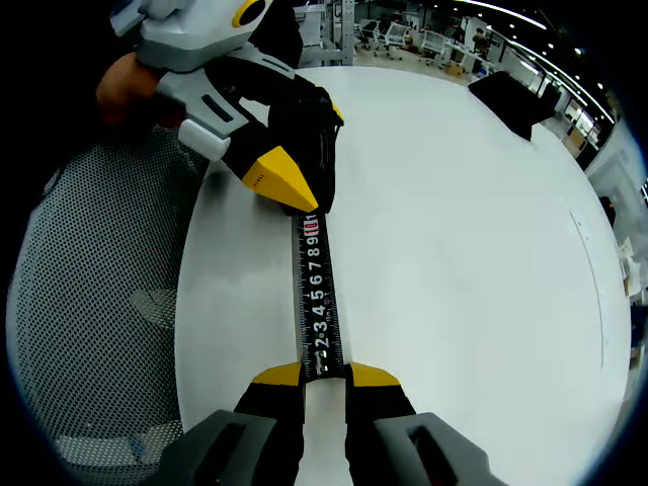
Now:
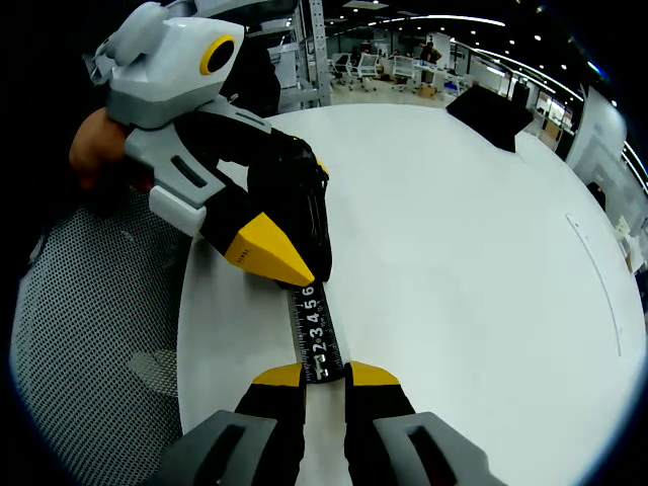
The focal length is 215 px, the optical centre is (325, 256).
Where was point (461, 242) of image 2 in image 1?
[461, 201]
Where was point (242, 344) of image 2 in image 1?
[244, 264]
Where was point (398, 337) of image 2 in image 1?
[392, 272]
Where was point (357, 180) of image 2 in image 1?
[370, 132]
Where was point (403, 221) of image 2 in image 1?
[409, 172]
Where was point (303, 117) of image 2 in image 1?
[324, 73]
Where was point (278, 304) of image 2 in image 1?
[283, 225]
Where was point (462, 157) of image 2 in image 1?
[475, 131]
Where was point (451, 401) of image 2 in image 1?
[435, 346]
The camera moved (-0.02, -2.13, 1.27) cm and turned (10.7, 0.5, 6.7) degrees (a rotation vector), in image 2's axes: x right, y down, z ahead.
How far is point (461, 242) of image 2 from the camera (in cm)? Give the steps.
In image 1: (461, 201)
Lens distortion: too large to triangulate
Estimated depth ≈ 16.6 cm
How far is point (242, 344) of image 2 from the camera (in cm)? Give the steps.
In image 1: (244, 264)
Lens distortion: too large to triangulate
Estimated depth ≈ 13.4 cm
